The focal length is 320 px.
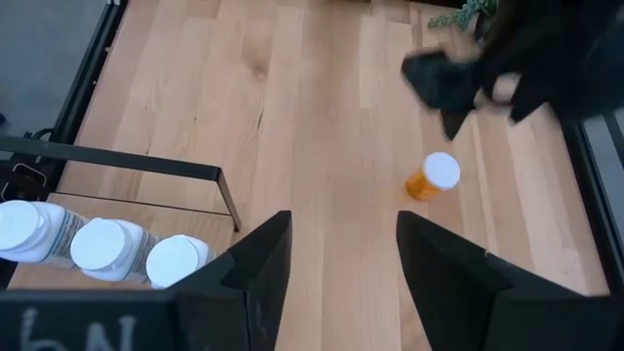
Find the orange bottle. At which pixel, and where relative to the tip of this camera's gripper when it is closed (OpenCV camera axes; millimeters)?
[432, 175], offset (133, -17, 267)

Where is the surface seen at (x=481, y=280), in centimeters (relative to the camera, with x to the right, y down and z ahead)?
(3.4, 2.1, 6.2)

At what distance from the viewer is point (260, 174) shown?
1.381 ft

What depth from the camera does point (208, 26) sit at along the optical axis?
50.5 cm

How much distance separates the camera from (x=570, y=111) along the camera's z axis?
0.216 metres

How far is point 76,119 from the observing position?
0.418 meters

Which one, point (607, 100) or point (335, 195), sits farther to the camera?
point (335, 195)

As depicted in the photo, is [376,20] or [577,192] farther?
[376,20]

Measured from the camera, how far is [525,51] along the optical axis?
224 mm

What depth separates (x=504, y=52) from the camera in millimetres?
234

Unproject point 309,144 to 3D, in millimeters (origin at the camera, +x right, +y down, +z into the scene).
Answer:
(-2, -42, 446)

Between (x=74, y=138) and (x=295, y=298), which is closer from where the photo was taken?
(x=295, y=298)

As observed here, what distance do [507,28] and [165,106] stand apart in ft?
1.336

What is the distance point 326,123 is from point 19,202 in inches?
13.58

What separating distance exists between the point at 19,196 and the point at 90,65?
212 millimetres

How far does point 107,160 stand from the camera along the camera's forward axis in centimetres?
21.9

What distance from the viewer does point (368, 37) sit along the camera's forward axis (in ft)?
1.760

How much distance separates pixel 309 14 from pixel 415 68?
0.363m
